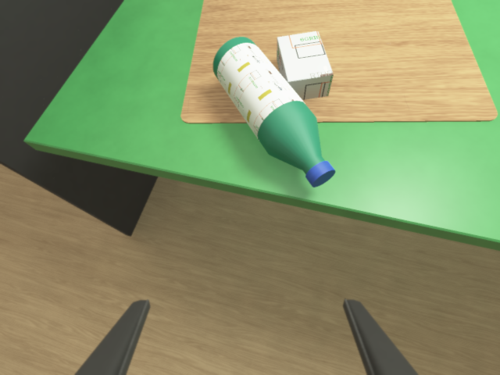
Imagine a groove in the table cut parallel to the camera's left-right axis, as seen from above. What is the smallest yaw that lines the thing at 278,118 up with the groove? 62 degrees.
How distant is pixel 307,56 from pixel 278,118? 5.4 in.
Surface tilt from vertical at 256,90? 66 degrees.
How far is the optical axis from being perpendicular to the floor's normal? 64 degrees.
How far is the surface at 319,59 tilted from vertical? 90 degrees.
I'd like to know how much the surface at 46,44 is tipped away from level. 90 degrees.
